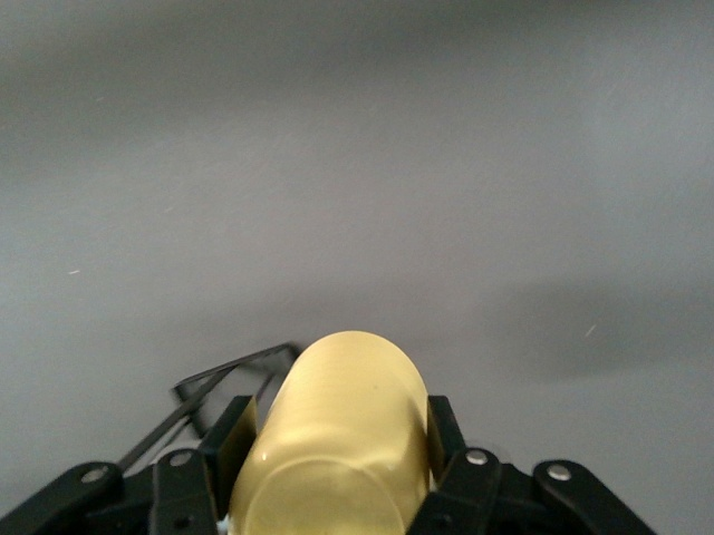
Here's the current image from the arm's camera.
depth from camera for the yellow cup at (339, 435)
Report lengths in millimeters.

124mm

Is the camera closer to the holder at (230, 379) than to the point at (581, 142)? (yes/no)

no

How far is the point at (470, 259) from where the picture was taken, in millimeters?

351mm

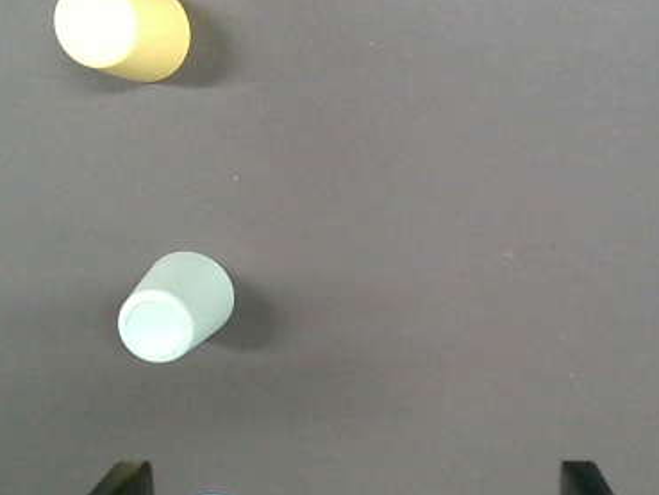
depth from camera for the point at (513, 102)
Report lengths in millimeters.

535mm

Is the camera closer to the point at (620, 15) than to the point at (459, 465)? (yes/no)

yes

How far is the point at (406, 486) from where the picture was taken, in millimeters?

623mm

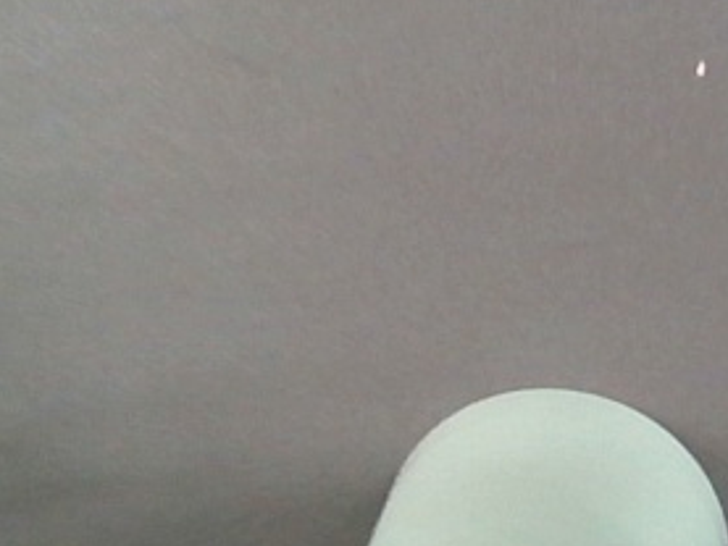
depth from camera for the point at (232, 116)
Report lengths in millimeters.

231mm

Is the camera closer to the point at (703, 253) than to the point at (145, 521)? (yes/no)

yes

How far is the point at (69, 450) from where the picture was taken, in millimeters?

249mm

